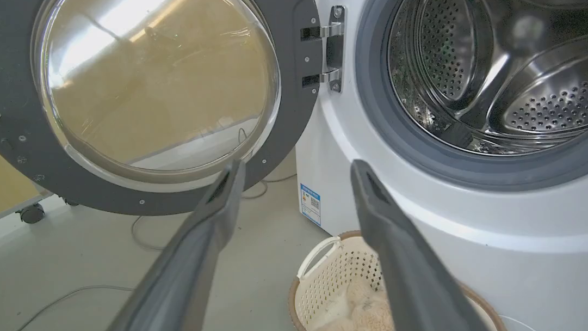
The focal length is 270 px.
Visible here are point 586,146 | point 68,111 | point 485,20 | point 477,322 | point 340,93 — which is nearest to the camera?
point 477,322

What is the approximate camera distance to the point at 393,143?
455 mm

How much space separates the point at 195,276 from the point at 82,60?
353 mm

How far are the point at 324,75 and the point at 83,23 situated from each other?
33.6 cm

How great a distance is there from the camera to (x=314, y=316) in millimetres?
540

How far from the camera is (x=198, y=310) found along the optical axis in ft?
0.217

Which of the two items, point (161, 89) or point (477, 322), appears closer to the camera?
point (477, 322)

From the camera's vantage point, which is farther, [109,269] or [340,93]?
[109,269]

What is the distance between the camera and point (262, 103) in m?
0.395

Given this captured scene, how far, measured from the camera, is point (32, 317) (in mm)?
577

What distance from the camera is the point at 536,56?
540 millimetres

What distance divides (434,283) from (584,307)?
1.492ft

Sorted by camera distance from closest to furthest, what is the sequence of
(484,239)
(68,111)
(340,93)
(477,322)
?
1. (477,322)
2. (68,111)
3. (484,239)
4. (340,93)

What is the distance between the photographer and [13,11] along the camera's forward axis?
252 mm

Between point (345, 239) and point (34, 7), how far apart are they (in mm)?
567

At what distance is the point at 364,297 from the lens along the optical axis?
0.520 meters

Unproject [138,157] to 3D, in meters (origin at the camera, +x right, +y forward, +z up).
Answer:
(-0.216, 0.367, 0.012)

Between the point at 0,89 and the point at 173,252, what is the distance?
383 millimetres

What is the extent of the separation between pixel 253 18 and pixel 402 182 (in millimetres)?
356

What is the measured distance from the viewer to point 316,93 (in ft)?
1.510

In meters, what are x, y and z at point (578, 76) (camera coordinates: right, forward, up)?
(0.575, 0.506, 0.179)

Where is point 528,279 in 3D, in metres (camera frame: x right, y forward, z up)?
(0.326, 0.366, -0.159)

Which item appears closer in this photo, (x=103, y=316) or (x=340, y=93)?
(x=340, y=93)
